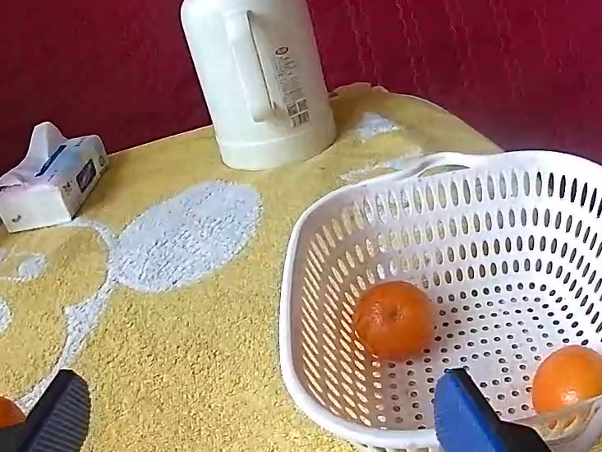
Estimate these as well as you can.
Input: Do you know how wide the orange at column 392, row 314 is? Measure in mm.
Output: 38mm
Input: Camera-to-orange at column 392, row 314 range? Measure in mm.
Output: 230mm
